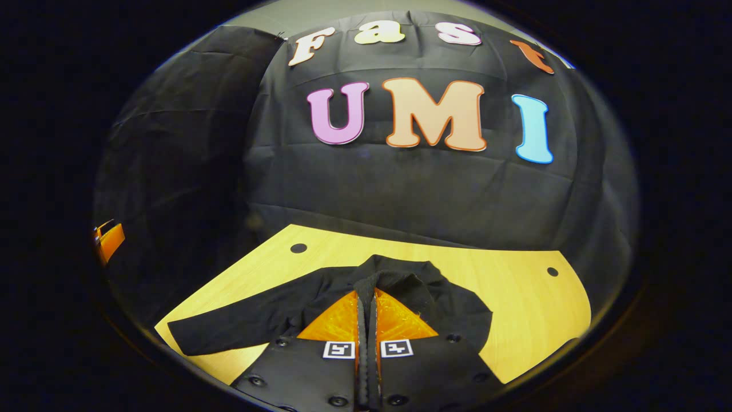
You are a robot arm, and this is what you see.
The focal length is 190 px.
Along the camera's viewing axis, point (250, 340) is 0.235 m out.
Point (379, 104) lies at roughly 0.561 m from the camera.
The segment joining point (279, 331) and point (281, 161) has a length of 0.852 m.
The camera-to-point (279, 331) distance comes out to 0.266 m.
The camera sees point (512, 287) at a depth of 0.349 m.
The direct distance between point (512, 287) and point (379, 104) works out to 0.794 m.
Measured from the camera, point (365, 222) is 0.818 m away.
